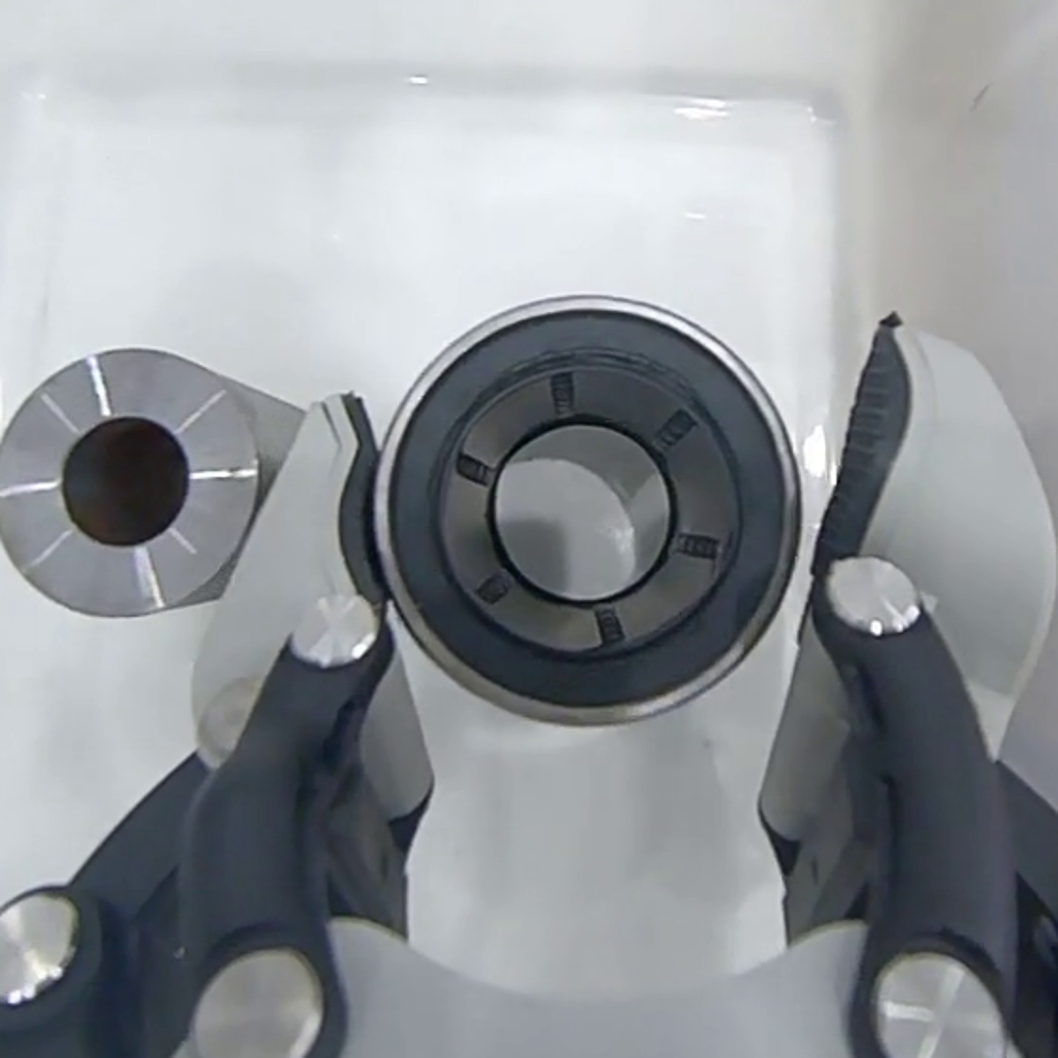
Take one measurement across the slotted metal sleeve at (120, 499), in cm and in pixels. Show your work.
True span ≈ 3.8 cm
Edges: (71, 610), (183, 359)
Span in the image = √((183 − 71)² + (610 − 359)²) = 275 px
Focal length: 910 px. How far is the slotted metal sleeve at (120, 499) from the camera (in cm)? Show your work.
Distance = focal length × true span ÷ span in the image = 910 × 3.8 ÷ 275 = 12.6 cm
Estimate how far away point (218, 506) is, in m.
0.127
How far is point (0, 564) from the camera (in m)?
0.173
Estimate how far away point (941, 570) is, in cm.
9.6
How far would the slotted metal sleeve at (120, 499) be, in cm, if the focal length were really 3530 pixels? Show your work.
Distance = focal length × true span ÷ span in the image = 3530 × 3.8 ÷ 275 = 48.8 cm
